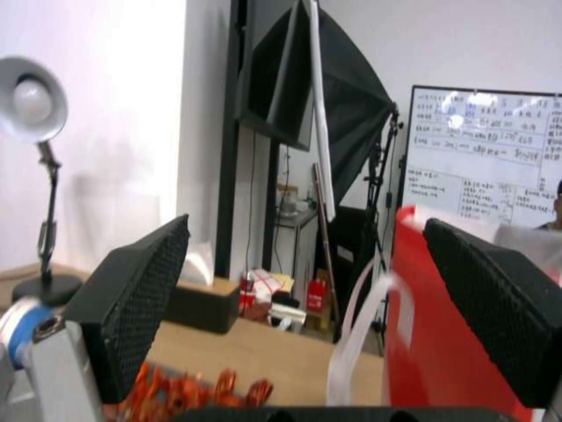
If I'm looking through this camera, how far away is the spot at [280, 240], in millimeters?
1770 millimeters

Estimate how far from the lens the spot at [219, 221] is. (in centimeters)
92.0 centimeters

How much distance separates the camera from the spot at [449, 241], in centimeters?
10.3 centimeters

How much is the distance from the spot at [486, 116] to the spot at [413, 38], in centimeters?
71.4 centimeters

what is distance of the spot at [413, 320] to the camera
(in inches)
7.9 inches

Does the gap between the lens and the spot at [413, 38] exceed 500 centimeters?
no

